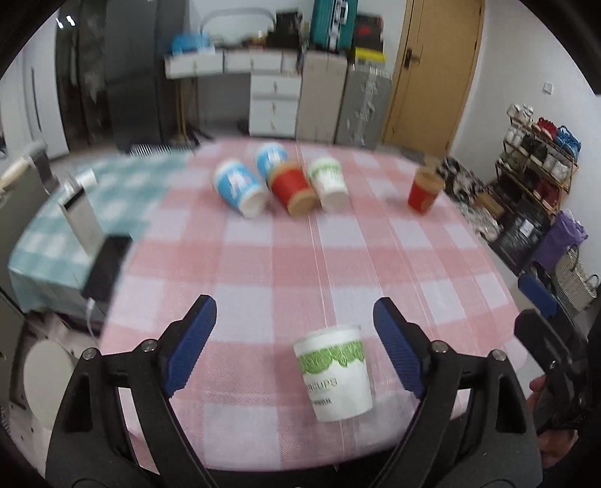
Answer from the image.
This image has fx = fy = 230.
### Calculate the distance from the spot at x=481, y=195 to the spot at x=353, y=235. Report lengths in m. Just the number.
1.780

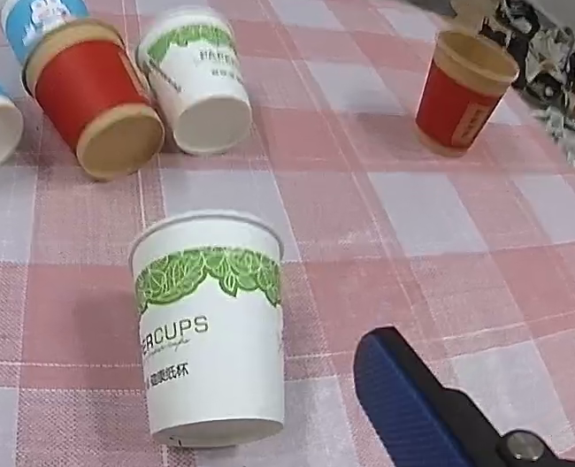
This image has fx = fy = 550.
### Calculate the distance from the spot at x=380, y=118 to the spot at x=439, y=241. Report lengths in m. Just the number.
0.138

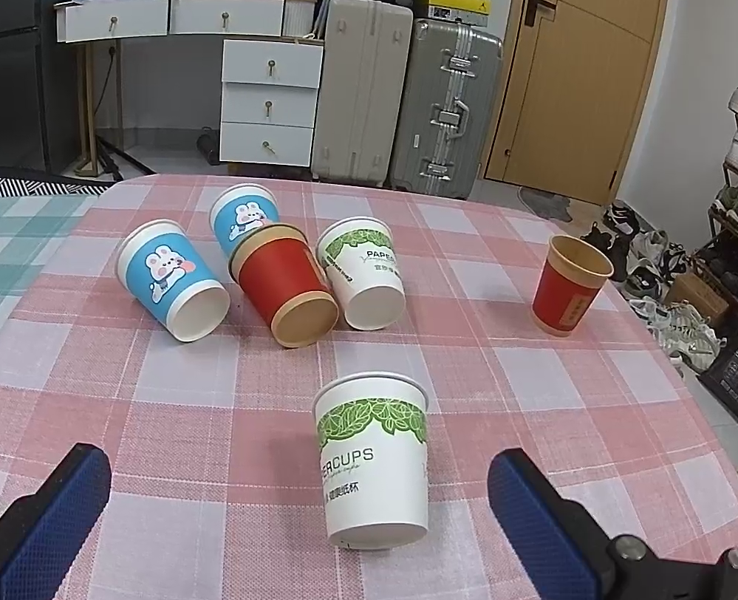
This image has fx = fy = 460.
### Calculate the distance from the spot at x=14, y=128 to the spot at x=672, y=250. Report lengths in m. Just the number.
3.083

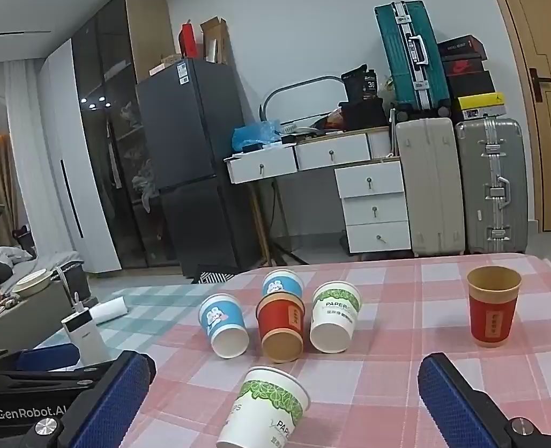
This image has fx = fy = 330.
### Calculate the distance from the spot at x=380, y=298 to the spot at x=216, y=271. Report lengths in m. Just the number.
1.840

